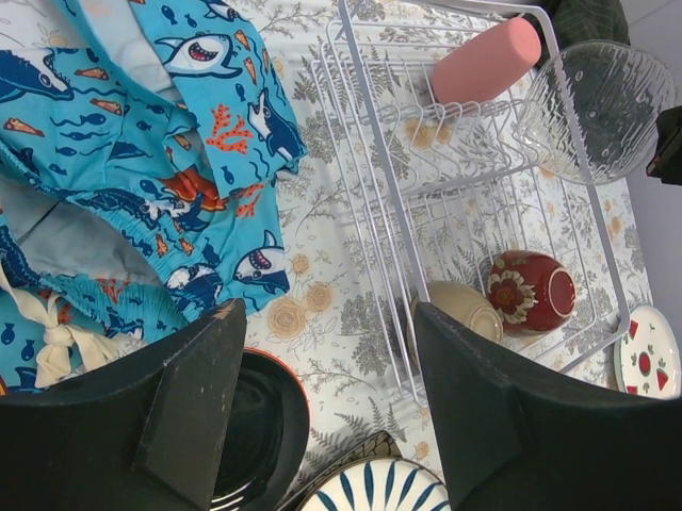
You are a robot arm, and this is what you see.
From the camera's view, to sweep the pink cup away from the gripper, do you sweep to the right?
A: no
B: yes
B: yes
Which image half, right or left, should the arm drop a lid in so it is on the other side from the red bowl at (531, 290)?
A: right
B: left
B: left
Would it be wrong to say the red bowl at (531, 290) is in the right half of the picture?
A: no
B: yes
A: no
